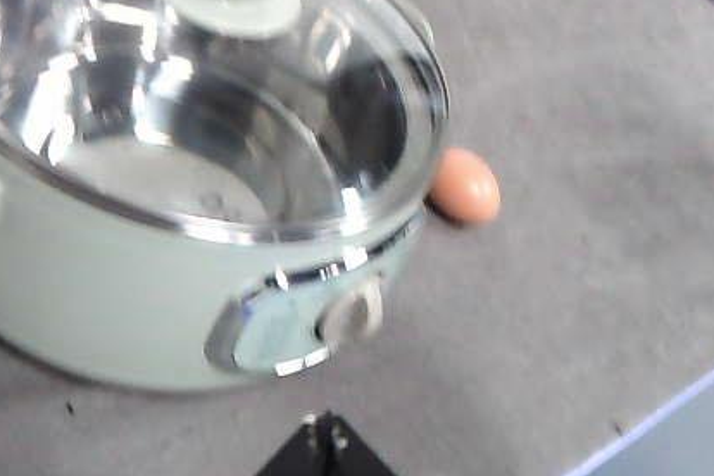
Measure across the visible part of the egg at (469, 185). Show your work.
True size ≈ 4.7 cm
Opposite edges: (456, 219), (480, 160)
Size in pixels = sqrt((480 - 456)^2 + (219 - 160)^2) = 64 px
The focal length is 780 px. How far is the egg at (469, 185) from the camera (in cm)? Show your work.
Distance = focal length * true size / size in pixels = 780 * 4.7 / 64 = 57.3 cm
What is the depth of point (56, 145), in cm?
43.6
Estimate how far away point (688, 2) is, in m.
0.925
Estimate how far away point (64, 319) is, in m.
0.331
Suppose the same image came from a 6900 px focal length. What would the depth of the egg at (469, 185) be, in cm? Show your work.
Distance = focal length * true size / size in pixels = 6900 * 4.7 / 64 = 506.7 cm
